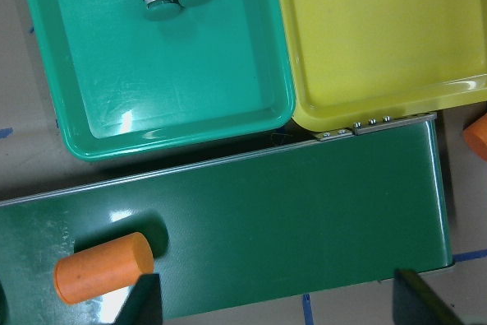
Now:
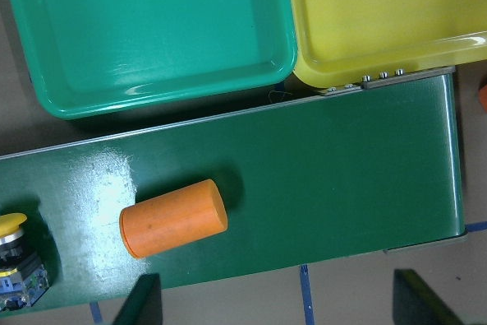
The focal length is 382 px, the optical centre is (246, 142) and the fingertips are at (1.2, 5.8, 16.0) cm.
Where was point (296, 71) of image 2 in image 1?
[295, 117]
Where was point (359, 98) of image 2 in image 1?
[348, 143]
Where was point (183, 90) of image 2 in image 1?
[193, 134]
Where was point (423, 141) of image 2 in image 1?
[409, 181]
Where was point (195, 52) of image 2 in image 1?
[204, 100]
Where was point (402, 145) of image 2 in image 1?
[390, 184]
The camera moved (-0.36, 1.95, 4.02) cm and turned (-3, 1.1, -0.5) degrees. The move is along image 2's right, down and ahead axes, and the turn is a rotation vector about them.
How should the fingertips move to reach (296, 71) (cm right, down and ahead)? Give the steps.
Same point in image 1: (295, 117)
Lens distortion: small
Without the rotation = (295, 117) rotated by (3, -1.1, 0.5) degrees = (288, 97)
Disparity in y = 97 - 71 = 26 px
Pixels from centre = 97 - 142 = -45 px
Depth = (focal length × move down - pixels from centre × move ahead) / disparity = (382 × 1.95 - (-45) × 4.02) / 26 = (744.9 - (-180.9)) / 26 = 925.8 / 26 = 35.6 cm
Right of the camera = (x - centre x) × depth / focal length = (296 - 246) × 35.6 / 382 = 4.7 cm
Down from the camera = (y - centre y) × depth / focal length = (71 - 142) × 35.6 / 382 = -6.6 cm
Offset = (right, down, depth) - fingertips = (4.7, -6.6, 35.6) - (1.2, 5.8, 16.0) = (3.5, -12.4, 19.6) cm
Would the fingertips close on that exact spot? no
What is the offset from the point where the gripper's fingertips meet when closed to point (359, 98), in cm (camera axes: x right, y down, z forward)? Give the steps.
Same point in image 1: (348, 143)
Lens distortion: small
Without the rotation = (348, 143) rotated by (3, -1.1, 0.5) degrees = (340, 124)
Disparity in y = 124 - 98 = 26 px
Pixels from centre = 124 - 142 = -18 px
Depth = (focal length × move down - pixels from centre × move ahead) / disparity = (382 × 1.95 - (-18) × 4.02) / 26 = (744.9 - (-72.36)) / 26 = 817.26 / 26 = 31.4 cm
Right of the camera = (x - centre x) × depth / focal length = (359 - 246) × 31.4 / 382 = 9.3 cm
Down from the camera = (y - centre y) × depth / focal length = (98 - 142) × 31.4 / 382 = -3.6 cm
Offset = (right, down, depth) - fingertips = (9.3, -3.6, 31.4) - (1.2, 5.8, 16.0) = (8.1, -9.4, 15.4) cm
Would the fingertips close on that exact spot? no
